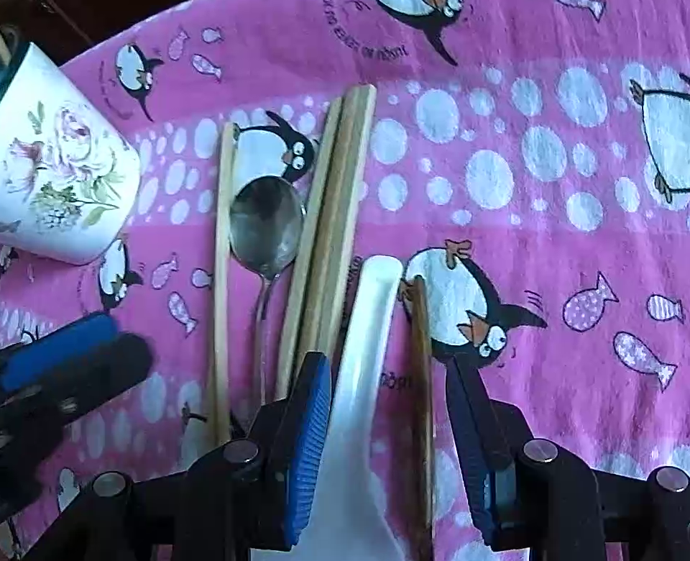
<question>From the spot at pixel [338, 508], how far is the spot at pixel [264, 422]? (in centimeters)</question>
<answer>5.6</answer>
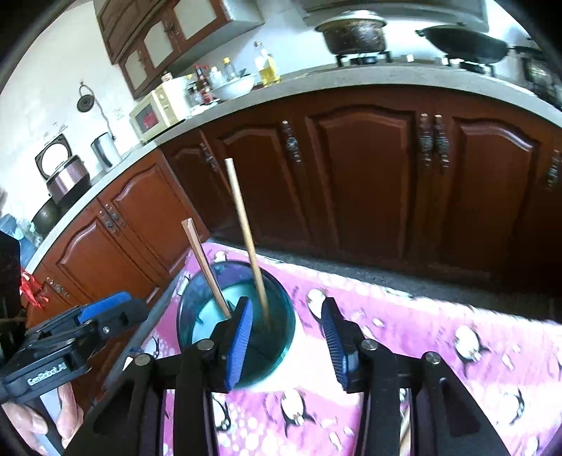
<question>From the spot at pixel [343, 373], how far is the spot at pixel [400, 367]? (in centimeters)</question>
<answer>2.4</answer>
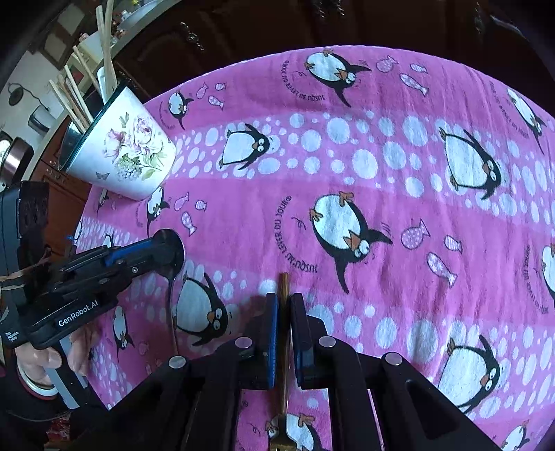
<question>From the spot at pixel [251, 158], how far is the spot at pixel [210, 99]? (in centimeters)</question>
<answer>10.3</answer>
